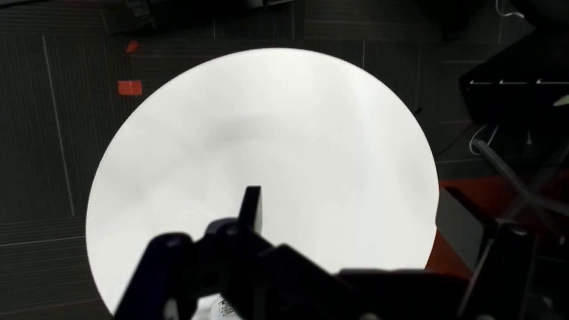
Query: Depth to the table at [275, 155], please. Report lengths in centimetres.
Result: 52.6
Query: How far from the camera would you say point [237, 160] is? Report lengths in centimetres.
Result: 51.4
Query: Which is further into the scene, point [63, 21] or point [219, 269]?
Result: point [63, 21]
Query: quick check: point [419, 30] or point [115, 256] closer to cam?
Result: point [115, 256]
